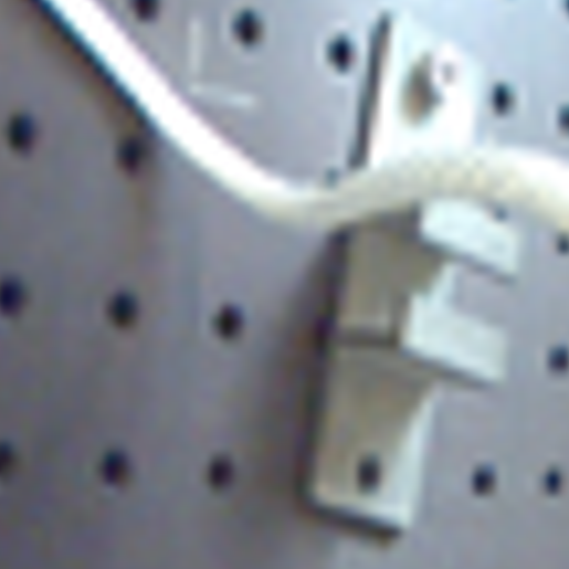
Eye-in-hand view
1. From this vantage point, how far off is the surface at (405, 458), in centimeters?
25.7cm.
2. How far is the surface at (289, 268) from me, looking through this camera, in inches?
9.7in.
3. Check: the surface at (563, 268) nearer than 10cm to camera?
Nope.
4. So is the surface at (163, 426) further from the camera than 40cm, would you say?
Nope.
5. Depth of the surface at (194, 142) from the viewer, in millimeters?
227mm.
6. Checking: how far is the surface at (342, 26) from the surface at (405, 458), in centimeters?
7.7cm.
